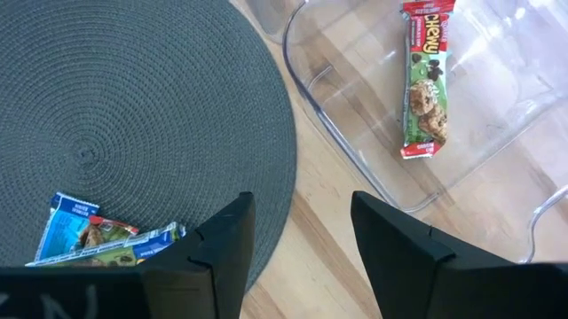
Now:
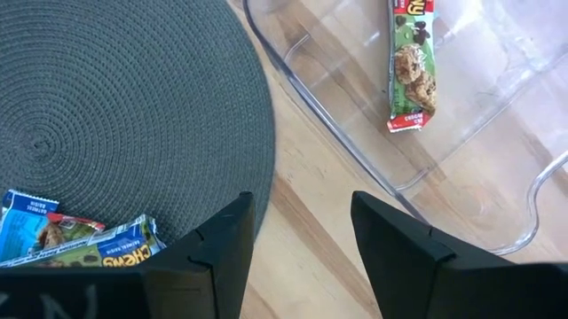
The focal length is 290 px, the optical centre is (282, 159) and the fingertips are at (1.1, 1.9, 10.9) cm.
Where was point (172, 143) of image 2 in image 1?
[203, 158]
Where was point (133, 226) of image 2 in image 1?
[165, 232]
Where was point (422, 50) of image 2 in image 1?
[436, 86]
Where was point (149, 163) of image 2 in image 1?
[181, 175]
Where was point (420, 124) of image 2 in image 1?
[431, 152]
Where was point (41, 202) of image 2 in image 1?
[84, 205]
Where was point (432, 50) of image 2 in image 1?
[445, 86]
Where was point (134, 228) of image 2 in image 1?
[165, 234]
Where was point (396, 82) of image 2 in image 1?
[410, 114]
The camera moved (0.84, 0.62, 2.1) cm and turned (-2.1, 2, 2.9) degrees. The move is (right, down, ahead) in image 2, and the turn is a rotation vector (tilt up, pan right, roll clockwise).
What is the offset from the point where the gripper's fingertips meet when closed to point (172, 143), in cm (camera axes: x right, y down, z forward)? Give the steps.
Same point in image 1: (203, 158)
Lens distortion: small
Without the rotation = (203, 158) rotated by (2.1, -2, -2.9) degrees = (192, 152)
Disparity in x = 192 - 172 = 20 px
Pixels from centre = 192 - 282 = -90 px
Depth = (focal length · move right - pixels from centre · move ahead) / disparity = (290 · 0.84 - (-90) · 2.1) / 20 = (243.6 - (-189)) / 20 = 432.6 / 20 = 21.6 cm
Right of the camera = (x - centre x) · depth / focal length = (172 - 282) · 21.6 / 290 = -8.2 cm
Down from the camera = (y - centre y) · depth / focal length = (143 - 159) · 21.6 / 290 = -1.2 cm
Offset = (right, down, depth) - fingertips = (-8.2, -1.2, 21.6) - (1.1, 1.9, 10.9) = (-9.3, -3.1, 10.7) cm
If I closed now, would that point be between the fingertips? no
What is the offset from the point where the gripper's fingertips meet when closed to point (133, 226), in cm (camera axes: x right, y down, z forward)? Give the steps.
Same point in image 1: (165, 232)
Lens distortion: small
Without the rotation = (165, 232) rotated by (2.1, -2, -2.9) degrees = (158, 228)
Disparity in x = 158 - 133 = 25 px
Pixels from centre = 158 - 282 = -124 px
Depth = (focal length · move right - pixels from centre · move ahead) / disparity = (290 · 0.84 - (-124) · 2.1) / 25 = (243.6 - (-260.4)) / 25 = 504 / 25 = 20.2 cm
Right of the camera = (x - centre x) · depth / focal length = (133 - 282) · 20.2 / 290 = -10.4 cm
Down from the camera = (y - centre y) · depth / focal length = (226 - 159) · 20.2 / 290 = 4.7 cm
Offset = (right, down, depth) - fingertips = (-10.4, 4.7, 20.2) - (1.1, 1.9, 10.9) = (-11.5, 2.8, 9.3) cm
If I closed now, would that point be between the fingertips? no
